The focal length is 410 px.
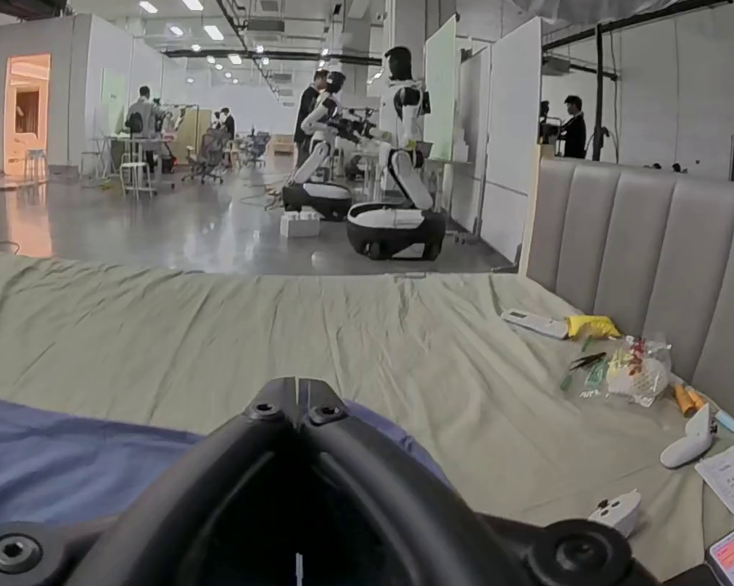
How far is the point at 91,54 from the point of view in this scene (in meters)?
4.987

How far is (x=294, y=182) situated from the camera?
4.062 m

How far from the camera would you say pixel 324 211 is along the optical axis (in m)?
3.966

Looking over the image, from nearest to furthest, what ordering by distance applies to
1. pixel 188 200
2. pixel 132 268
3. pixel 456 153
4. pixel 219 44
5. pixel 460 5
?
pixel 132 268 < pixel 456 153 < pixel 188 200 < pixel 460 5 < pixel 219 44

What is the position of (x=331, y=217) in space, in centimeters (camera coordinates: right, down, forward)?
(-34.2, -74.0, 400.4)

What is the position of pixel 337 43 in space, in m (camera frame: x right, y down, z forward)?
(-0.416, -4.447, 6.431)

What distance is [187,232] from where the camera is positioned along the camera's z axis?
11.161 ft

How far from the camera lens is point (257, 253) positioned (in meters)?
2.975

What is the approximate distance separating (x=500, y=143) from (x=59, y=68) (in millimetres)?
6954

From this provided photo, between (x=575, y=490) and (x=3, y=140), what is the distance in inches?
326.12

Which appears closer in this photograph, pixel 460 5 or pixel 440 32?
pixel 440 32

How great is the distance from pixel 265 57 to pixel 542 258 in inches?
272.90

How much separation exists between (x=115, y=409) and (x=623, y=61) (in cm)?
785.8

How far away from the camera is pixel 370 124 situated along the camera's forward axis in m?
2.602

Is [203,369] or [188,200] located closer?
[203,369]

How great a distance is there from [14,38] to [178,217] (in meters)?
5.505

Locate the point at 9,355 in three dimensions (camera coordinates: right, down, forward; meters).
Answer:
(-0.555, 0.133, 0.488)

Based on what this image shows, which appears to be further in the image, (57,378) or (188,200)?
(188,200)

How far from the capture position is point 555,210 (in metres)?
1.012

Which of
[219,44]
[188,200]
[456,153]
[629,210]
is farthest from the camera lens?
[219,44]

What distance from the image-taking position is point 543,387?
62.7 cm

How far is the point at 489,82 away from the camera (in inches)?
126.76

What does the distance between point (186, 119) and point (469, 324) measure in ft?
22.205
